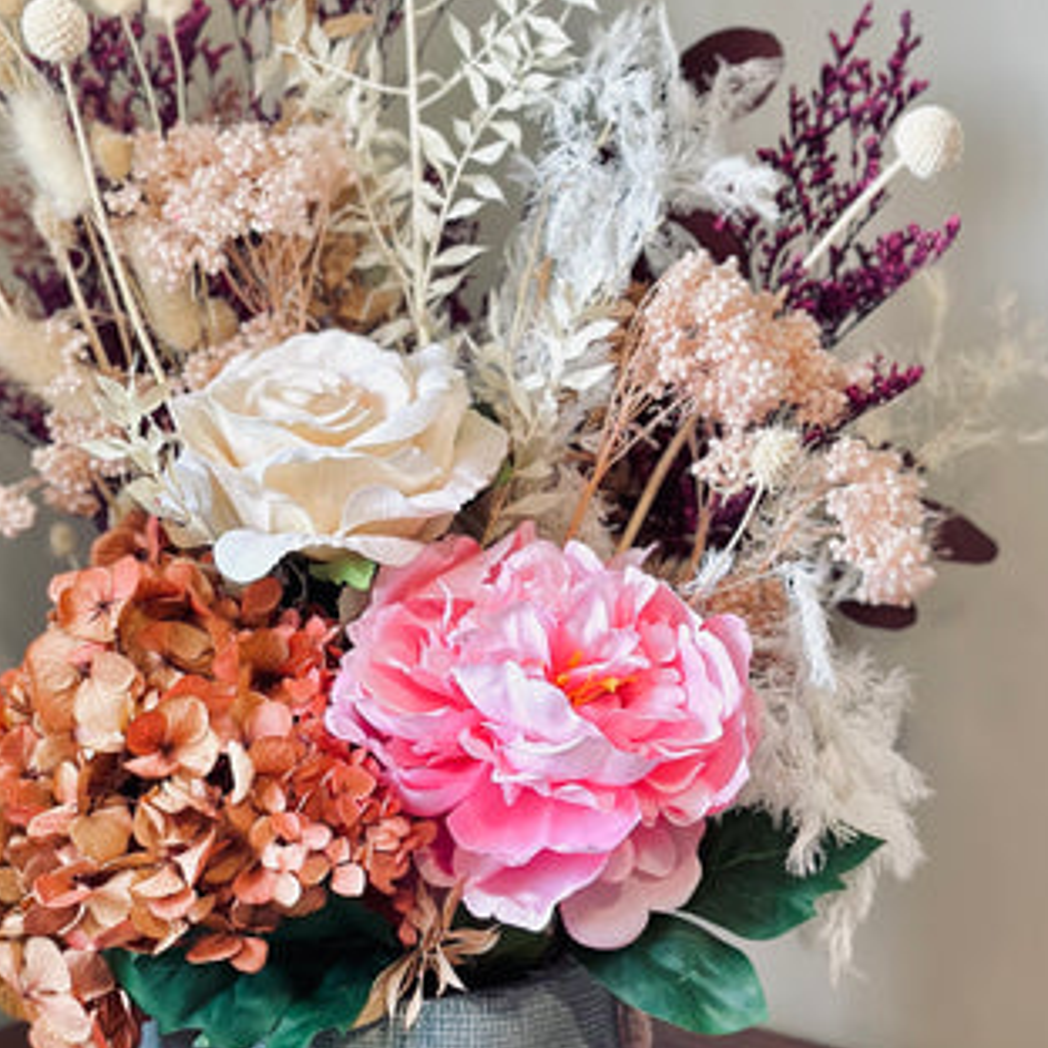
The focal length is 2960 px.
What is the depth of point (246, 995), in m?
0.857
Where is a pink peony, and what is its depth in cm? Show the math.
Location: (549, 727)
Opposite edges: (381, 576), (700, 868)
Size in pixels = sqrt((700 - 381)^2 + (868 - 576)^2) = 432 px
Real size ≈ 12.3 cm
Depth = focal length * real size / size in pixels = 2960 * 12.3 / 432 = 84.3 cm
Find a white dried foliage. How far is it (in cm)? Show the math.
Location: (602, 236)
Opposite edges: (502, 498), (670, 28)
Size in pixels = sqrt((670 - 502)^2 + (498 - 28)^2) = 499 px
Real size ≈ 15.4 cm
Depth = focal length * real size / size in pixels = 2960 * 15.4 / 499 = 91.4 cm
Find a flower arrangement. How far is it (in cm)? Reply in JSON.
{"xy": [411, 434], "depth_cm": 84.1}
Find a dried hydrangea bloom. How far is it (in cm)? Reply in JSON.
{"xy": [142, 794], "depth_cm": 85.5}
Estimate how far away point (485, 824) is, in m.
0.839
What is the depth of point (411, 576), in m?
0.863
